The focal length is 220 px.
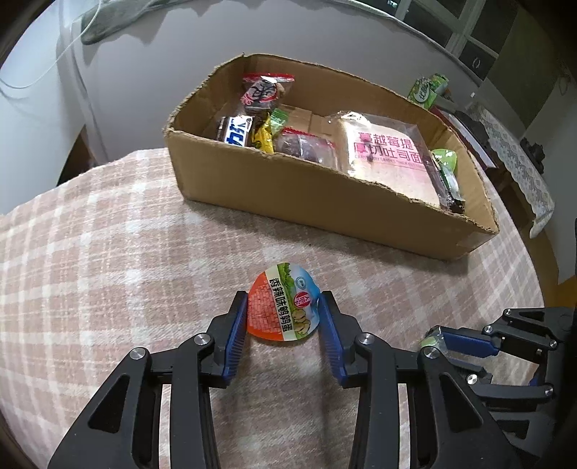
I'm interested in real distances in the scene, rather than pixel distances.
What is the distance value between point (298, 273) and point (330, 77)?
0.699 ft

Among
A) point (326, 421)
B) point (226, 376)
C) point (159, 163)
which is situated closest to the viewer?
point (226, 376)

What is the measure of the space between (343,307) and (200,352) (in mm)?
96

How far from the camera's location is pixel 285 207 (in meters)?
0.141

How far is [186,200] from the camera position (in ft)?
0.503

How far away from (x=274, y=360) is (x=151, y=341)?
7.5 centimetres

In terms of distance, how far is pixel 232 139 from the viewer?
0.148 meters

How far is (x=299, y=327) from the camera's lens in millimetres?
110

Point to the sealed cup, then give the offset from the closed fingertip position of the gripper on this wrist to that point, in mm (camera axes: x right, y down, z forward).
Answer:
[284,303], offset (0, -3, -25)

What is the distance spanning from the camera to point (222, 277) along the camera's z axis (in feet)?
0.437

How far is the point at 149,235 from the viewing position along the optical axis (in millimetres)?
135

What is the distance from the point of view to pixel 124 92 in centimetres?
36.3

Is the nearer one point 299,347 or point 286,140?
point 299,347

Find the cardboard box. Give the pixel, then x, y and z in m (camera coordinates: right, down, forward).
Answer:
(325, 206), at (0.024, -0.020, 0.130)

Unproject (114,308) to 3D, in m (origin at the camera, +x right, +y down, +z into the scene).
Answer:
(-0.110, 0.045, 0.108)

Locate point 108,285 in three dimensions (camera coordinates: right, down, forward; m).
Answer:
(-0.119, 0.031, 0.113)

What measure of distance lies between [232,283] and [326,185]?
80 millimetres

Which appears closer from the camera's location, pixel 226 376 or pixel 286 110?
pixel 226 376

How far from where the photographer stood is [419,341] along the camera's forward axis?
0.436 feet
